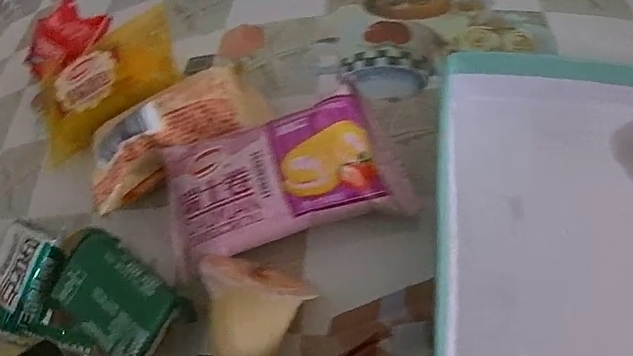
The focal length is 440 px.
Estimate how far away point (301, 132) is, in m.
0.17
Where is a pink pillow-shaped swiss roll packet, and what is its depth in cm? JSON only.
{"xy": [320, 165], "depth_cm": 16.8}
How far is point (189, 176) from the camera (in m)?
0.17
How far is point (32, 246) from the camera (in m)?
0.19
